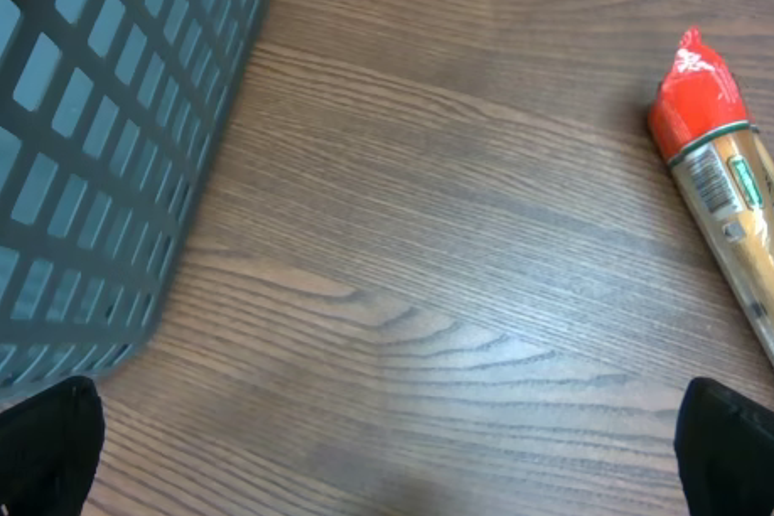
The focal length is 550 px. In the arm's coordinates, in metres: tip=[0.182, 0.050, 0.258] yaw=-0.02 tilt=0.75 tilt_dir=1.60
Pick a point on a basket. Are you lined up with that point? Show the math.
Basket: pixel (43, 56)
Going straight down, the gripper lands at: (395, 390)
Offset right in the picture: about -0.118 m
Offset up in the picture: about 0.110 m
Picture right, in the arm's axes = (cos(yaw), sin(yaw)) = (cos(-0.02), sin(-0.02)) = (1.000, -0.020)
Picture up, in the arm's axes = (-sin(yaw), cos(yaw)) = (0.020, 1.000)
Move = offset right * picture right + offset up * picture up = -0.118 * (1.000, -0.020) + 0.110 * (0.020, 1.000) = (-0.116, 0.112) m
Target = tip + move = (0.182, 0.050) + (-0.116, 0.112) = (0.066, 0.162) m
Length of the move = sqrt((-0.116)^2 + 0.112^2) = 0.161 m
Lined up (within 0.02 m)? 0.161 >= 0.02, so no
